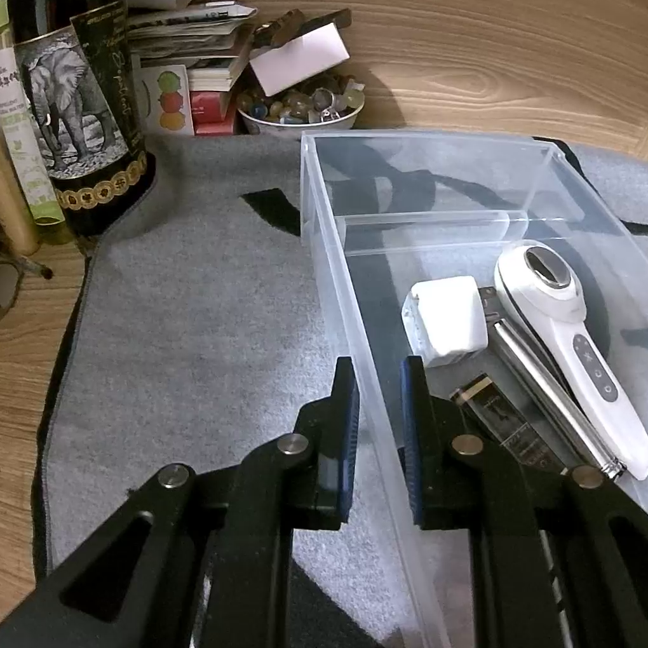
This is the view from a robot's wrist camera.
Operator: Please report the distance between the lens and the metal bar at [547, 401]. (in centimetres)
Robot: roughly 17.2 centimetres
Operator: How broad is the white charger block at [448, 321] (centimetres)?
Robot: roughly 3.7 centimetres
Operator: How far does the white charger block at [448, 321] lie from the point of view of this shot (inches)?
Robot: roughly 6.7 inches
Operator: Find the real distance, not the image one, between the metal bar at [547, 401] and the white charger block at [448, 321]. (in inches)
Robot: roughly 2.6 inches
